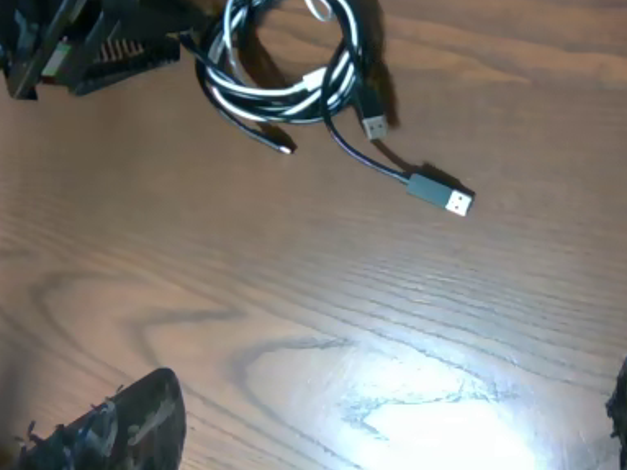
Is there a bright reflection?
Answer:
Yes, near the bottom.
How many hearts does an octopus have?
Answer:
An octopus has three hearts.
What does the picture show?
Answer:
Coiled black and white cables lie on a brown wood-grain surface, with dark objects at the photo's edges.
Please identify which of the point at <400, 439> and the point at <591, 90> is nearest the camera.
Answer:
point at <591, 90>
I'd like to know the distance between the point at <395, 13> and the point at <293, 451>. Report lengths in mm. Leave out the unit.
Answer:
300
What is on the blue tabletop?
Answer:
The tabletop is brown; cables are on it.
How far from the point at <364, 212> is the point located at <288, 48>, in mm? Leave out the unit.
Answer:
126
